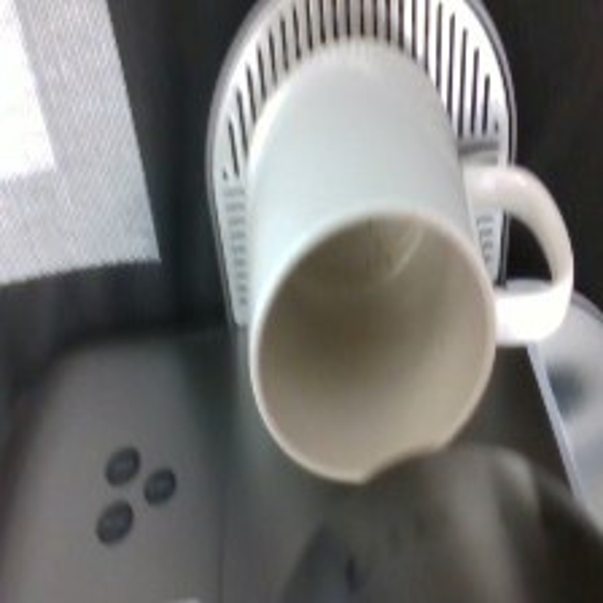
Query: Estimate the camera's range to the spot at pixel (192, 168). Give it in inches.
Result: 13.4 in.
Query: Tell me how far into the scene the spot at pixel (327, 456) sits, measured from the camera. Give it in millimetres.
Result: 284 mm.
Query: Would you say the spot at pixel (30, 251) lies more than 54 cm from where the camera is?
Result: No.
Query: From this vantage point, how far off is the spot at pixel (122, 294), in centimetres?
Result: 37.1 cm.
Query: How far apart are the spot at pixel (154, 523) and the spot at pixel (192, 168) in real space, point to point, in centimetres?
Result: 12.0 cm.
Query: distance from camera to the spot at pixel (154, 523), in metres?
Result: 0.297 m.
